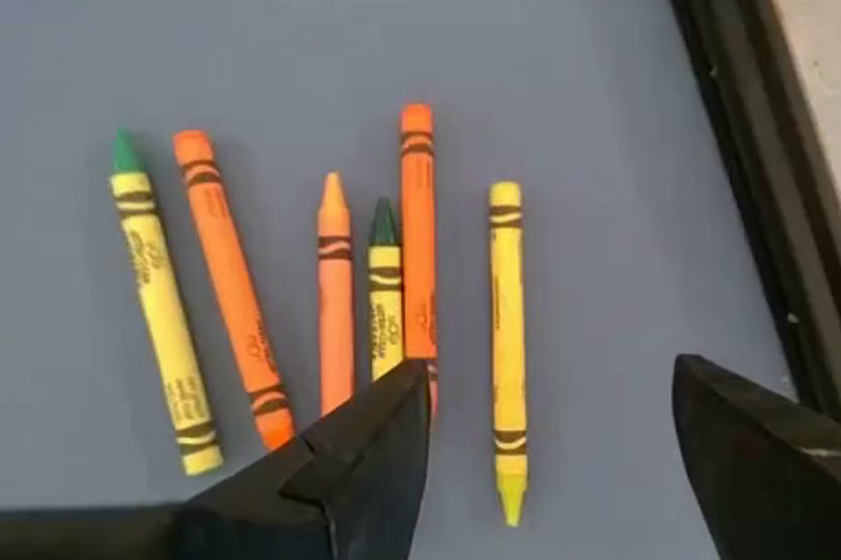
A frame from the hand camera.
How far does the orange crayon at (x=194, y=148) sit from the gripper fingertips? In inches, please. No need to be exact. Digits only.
4
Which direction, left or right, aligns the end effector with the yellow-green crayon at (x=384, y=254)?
left
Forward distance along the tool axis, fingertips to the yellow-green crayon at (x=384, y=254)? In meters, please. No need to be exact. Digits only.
0.05
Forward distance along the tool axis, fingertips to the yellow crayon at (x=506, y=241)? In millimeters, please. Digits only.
61
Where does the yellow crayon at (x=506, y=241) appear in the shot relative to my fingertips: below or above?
above
